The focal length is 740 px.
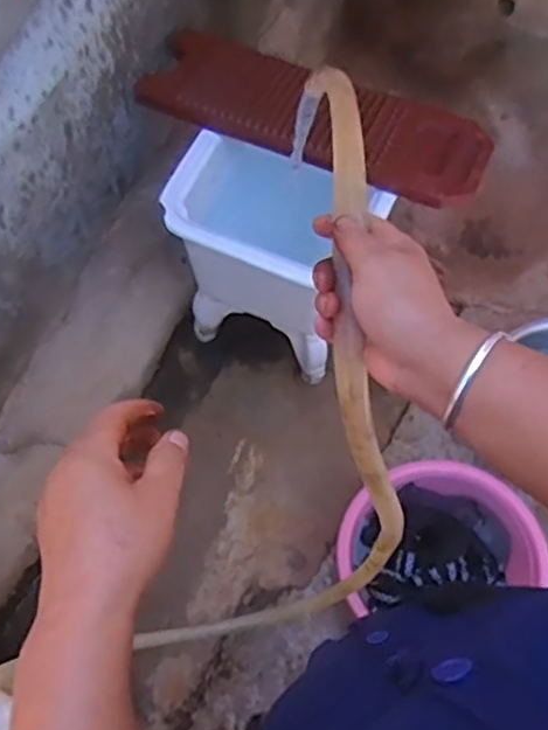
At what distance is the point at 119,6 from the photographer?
3.943 feet

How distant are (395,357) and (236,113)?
0.934 meters

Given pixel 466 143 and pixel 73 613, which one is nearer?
pixel 73 613

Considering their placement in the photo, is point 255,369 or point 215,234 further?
point 255,369

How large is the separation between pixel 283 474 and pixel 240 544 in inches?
6.22

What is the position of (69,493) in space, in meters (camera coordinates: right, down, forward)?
(-0.098, 0.062, 0.353)

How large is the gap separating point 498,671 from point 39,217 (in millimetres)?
1128

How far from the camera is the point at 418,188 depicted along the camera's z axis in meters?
1.177

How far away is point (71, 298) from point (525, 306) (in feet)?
3.042

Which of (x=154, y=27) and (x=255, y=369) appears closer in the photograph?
(x=154, y=27)

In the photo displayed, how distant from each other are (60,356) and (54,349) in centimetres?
1.7

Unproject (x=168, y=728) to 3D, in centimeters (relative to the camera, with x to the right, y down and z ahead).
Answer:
(-16.9, 58.5, 116.7)

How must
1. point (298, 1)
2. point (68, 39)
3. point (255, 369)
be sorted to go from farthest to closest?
point (298, 1) > point (255, 369) > point (68, 39)

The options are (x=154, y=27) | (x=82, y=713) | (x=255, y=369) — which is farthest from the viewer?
(x=255, y=369)

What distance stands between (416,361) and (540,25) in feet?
5.798

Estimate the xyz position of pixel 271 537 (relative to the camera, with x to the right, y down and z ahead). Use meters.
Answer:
(-0.004, 0.314, 1.331)

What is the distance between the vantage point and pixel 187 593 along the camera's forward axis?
127.0 centimetres

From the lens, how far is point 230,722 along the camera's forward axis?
45.40 inches

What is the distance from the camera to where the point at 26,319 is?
1.266 m

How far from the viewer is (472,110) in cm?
186.1

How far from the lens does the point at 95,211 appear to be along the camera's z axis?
135.6 cm

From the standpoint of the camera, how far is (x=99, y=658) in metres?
0.313

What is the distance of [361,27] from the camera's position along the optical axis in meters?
2.017
